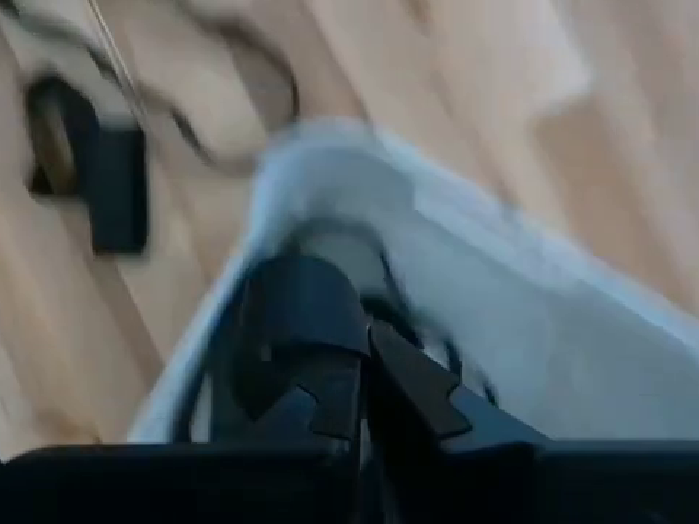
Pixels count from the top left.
* **farther object (the point at column 350, row 328 | the point at column 169, row 230):** the point at column 169, row 230
* **the point at column 405, row 368 camera distance:** 8.0 centimeters
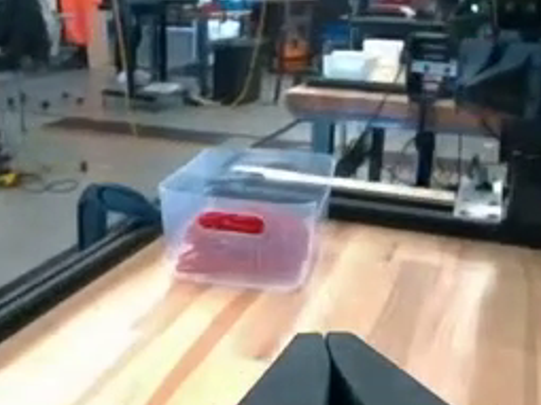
* **farther object (the point at column 115, row 263 | the point at column 177, row 30):** the point at column 177, row 30
* **the point at column 262, row 200 camera distance:** 77.4 centimeters
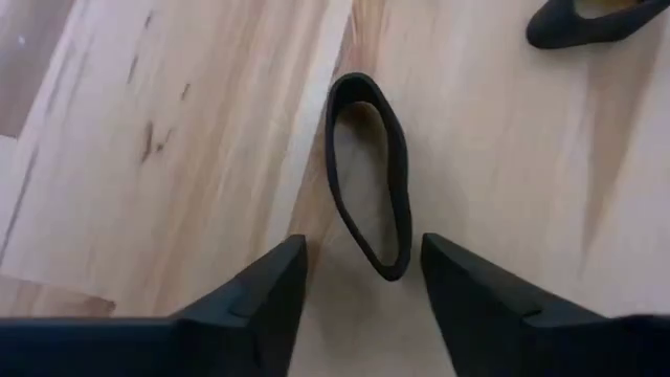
* **the point at column 375, row 153 camera distance:** 11.5 centimeters
